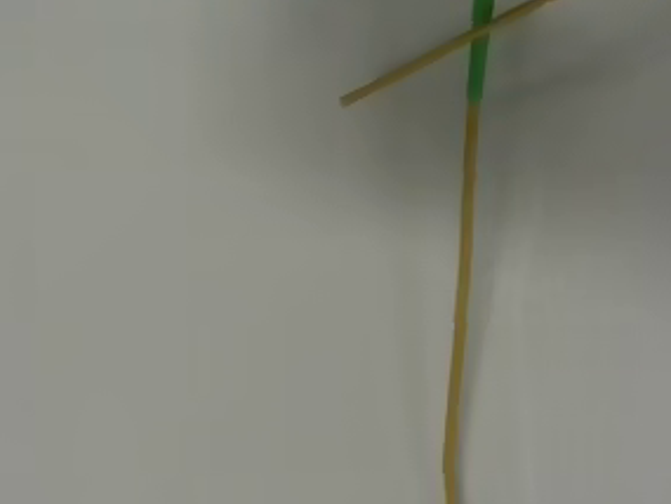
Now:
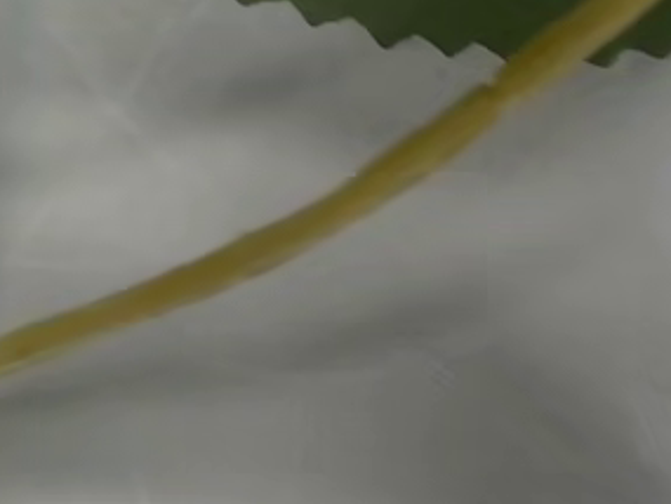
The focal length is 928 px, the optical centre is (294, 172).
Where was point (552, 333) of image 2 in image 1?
out of view
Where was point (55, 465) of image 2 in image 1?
[486, 121]
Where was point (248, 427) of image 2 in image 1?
[583, 90]
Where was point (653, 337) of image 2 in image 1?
out of view
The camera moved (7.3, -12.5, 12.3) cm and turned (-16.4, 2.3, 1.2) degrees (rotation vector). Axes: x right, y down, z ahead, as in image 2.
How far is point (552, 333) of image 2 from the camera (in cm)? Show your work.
Match in image 1: out of view, so can't triangulate
Estimated depth: about 10.3 cm
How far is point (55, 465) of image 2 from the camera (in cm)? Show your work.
Match in image 1: (486, 121)
Lens distortion: small
With the camera's turn undone = (486, 121) rotated by (16.4, -2.3, -1.2) degrees = (453, -160)
Shift in y = -160 - 465 = -625 px
Pixels from centre = -160 - 172 = -332 px
Depth = (focal length * move down - pixels from centre * move ahead) / shift = (928 * (-12.5) - (-332) * 12.3) / (-625) = (-11600 - (-4083.6)) / (-625) = -7516.4 / (-625) = 12.0 cm
